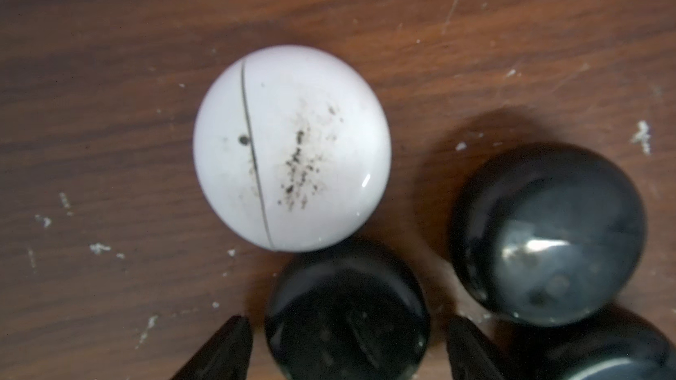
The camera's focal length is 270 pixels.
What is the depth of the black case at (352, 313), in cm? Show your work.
Real size ≈ 4.6 cm
Opposite edges: (265, 313), (428, 313)
Size in pixels = 428 − 265 = 163 px
Depth = focal length × real size ÷ size in pixels = 270 × 4.6 ÷ 163 = 7.6 cm
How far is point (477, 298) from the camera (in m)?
0.076
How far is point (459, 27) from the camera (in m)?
0.076
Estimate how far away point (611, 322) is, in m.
0.082
